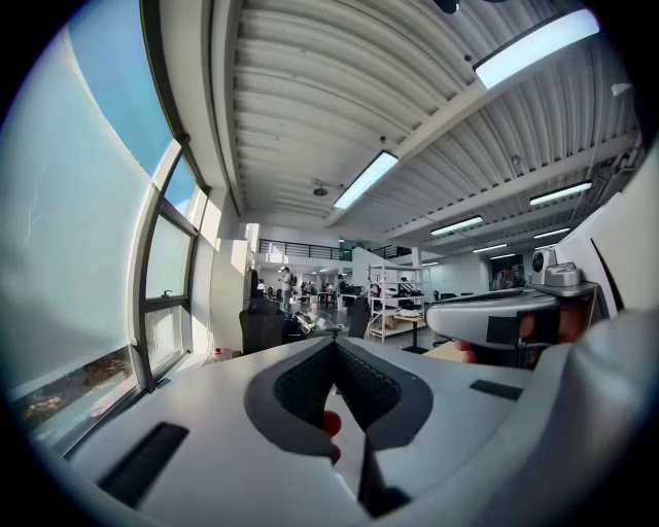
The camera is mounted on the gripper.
What's the distance from my viewpoint to the surface at column 391, row 244? Give it in metres. Leave out the unit.
=> 4.02
Estimate depth: the surface at column 254, row 237. Give it in metres. Leave out the unit.
=> 4.45
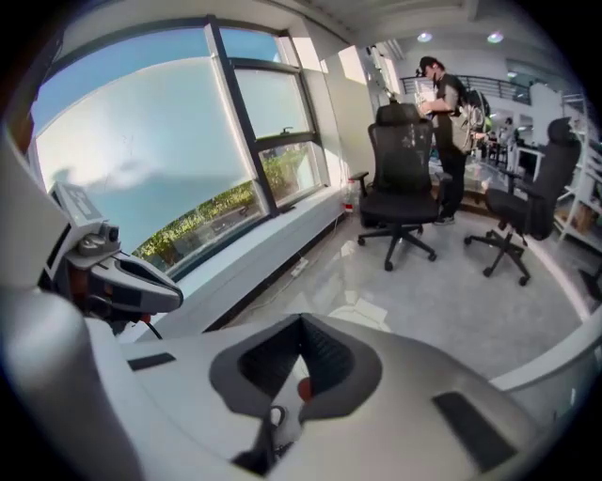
What's the distance from my viewpoint to the surface at column 359, row 312? Give it in metres. Leave out the unit.
=> 0.75
Estimate depth: the surface at column 252, row 340. Give it in metres. Leave out the unit.
=> 0.07
